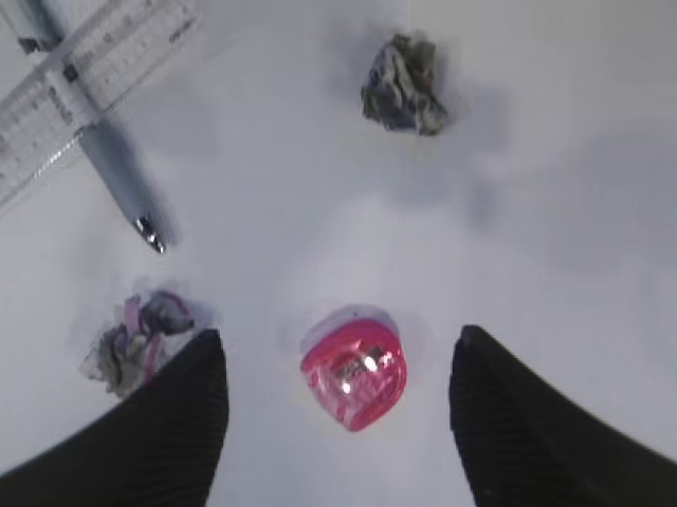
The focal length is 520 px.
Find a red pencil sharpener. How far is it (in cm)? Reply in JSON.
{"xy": [353, 369], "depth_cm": 20.9}
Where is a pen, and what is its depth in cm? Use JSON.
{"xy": [38, 34], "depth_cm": 20.1}
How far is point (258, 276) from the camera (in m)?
0.220
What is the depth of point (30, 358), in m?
0.226
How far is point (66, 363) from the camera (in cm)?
22.6
